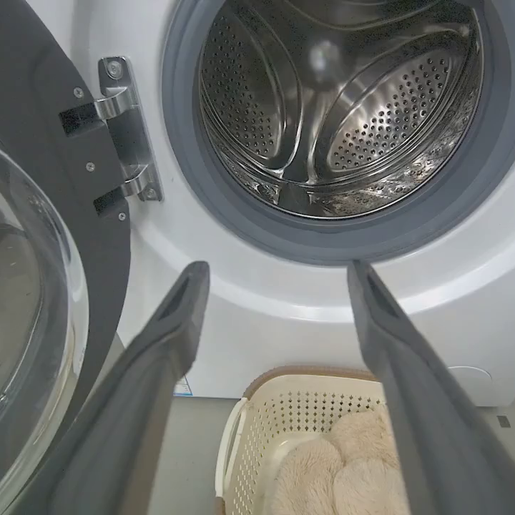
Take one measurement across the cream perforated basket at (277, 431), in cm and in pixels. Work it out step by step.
Real size ≈ 21.5 cm
Edge pixels: (215, 490), (343, 369)
Size in pixels = sqrt((343 - 215)^2 + (490 - 369)^2) = 176 px
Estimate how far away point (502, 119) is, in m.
0.31
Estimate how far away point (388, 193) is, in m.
0.45
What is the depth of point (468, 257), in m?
0.40
